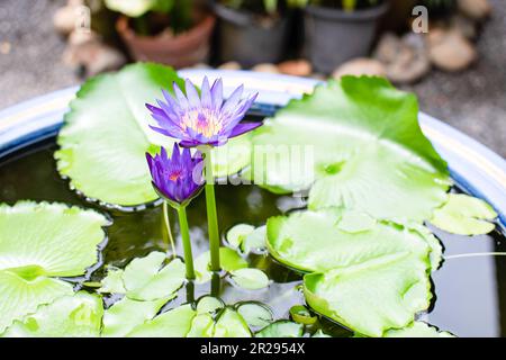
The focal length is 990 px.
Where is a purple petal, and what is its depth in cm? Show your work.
Pixel: (244, 128)
Endpoints: (231, 133), (261, 123)
Span in pixels = √((261 - 231)² + (133 - 123)²) = 32 px
True span ≈ 3.2 cm
Depth = focal length · true span / span in pixels = 990 · 3.2 / 32 = 99.0 cm
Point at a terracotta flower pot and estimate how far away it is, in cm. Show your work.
Pixel: (170, 44)
Endpoints: (124, 42), (209, 44)
Span in pixels = √((209 - 124)² + (44 - 42)²) = 85 px
True span ≈ 20.6 cm
Depth = focal length · true span / span in pixels = 990 · 20.6 / 85 = 239.9 cm
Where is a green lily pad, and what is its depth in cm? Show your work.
Pixel: (353, 151)
Endpoints: (256, 131), (448, 173)
Span in pixels = √((448 - 256)² + (173 - 131)²) = 197 px
True span ≈ 25.0 cm
Depth = focal length · true span / span in pixels = 990 · 25.0 / 197 = 125.6 cm
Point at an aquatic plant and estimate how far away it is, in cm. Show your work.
Pixel: (205, 132)
Endpoints: (205, 78), (218, 269)
Span in pixels = √((218 - 205)² + (269 - 78)²) = 191 px
True span ≈ 20.0 cm
Depth = focal length · true span / span in pixels = 990 · 20.0 / 191 = 103.7 cm
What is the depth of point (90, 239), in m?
1.154
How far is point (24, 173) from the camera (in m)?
1.255
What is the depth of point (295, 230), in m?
1.152
